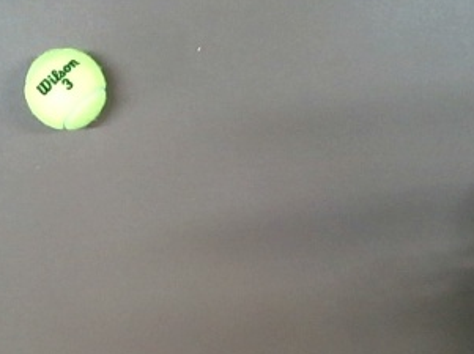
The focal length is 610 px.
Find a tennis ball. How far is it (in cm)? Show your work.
Position in the image: (65, 81)
Edges: (65, 47), (65, 128)
Apparent span = 128 - 47 = 81 px
Real span ≈ 6.6 cm
Distance = focal length · real span / apparent span = 610 · 6.6 / 81 = 49.7 cm
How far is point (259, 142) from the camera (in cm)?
57.2
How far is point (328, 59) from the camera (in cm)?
55.3
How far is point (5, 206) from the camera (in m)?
0.582
